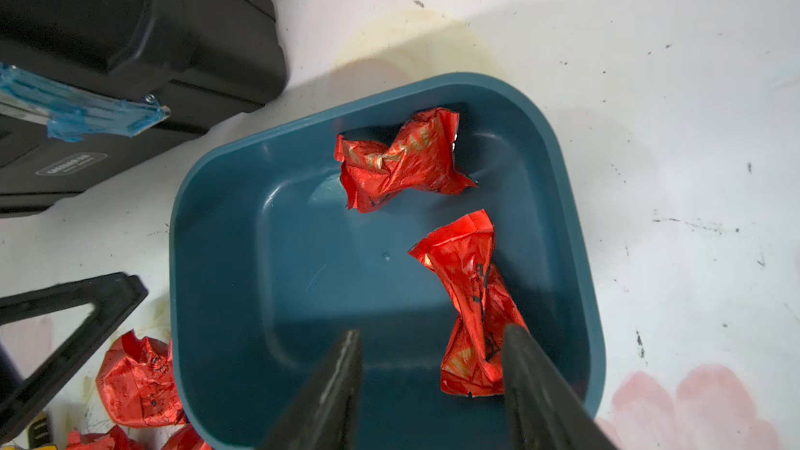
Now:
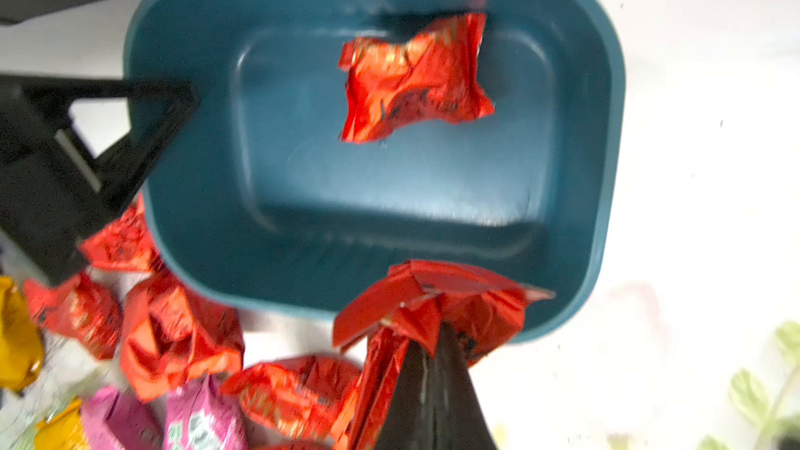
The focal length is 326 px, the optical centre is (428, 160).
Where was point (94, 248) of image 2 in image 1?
[129, 404]
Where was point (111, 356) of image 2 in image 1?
out of view
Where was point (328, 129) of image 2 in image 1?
[341, 243]
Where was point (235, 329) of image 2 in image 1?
out of view
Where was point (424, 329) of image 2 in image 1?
moved
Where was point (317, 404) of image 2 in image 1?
out of view
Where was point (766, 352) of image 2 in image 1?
out of view
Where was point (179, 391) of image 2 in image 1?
out of view
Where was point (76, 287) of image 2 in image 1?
out of view
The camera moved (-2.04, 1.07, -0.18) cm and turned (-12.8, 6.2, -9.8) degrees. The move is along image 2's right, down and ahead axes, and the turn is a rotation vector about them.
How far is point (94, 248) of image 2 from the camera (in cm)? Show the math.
Same point in image 1: (129, 404)
Lens distortion: small, but non-square pixels can throw off triangulation
Depth by eye ~ 25.9 cm
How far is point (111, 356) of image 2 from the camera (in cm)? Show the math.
Same point in image 1: out of view, so can't triangulate
Depth by eye ~ 29.7 cm
